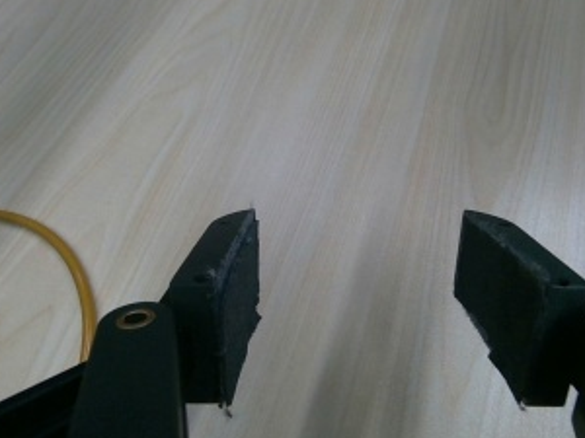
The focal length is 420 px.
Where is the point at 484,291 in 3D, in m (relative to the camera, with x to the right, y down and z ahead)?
(0.041, 0.016, 0.088)

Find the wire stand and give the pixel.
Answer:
(24, 236)

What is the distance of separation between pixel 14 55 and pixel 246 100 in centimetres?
15.9

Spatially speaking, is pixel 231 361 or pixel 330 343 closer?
pixel 231 361

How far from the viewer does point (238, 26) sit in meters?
0.266

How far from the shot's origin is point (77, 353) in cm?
17.8

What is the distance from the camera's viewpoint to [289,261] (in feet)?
0.609

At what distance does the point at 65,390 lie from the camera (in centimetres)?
6.8

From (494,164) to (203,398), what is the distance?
6.82 inches

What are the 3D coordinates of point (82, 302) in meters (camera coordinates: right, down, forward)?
(-0.088, 0.035, 0.185)

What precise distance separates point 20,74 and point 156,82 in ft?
0.291

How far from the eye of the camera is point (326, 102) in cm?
22.7

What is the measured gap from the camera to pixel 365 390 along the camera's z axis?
15.7cm

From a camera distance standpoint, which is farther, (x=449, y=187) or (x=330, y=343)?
(x=449, y=187)

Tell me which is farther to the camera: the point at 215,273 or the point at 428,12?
the point at 428,12

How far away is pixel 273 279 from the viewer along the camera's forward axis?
0.183m

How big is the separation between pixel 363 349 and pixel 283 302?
0.038 meters

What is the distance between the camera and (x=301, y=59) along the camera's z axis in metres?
0.245
